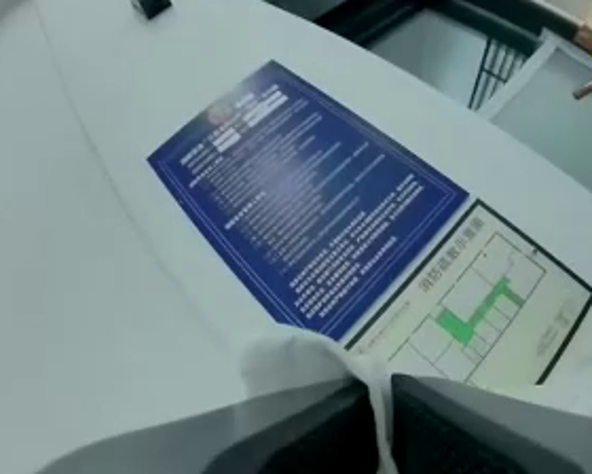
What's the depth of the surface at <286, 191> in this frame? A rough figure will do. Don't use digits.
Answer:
Four hundred sixty-nine millimetres
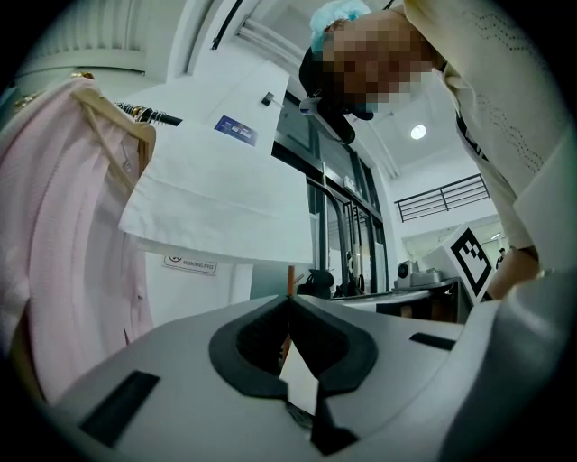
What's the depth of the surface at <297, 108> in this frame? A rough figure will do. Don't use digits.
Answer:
Two thousand four hundred thirty millimetres
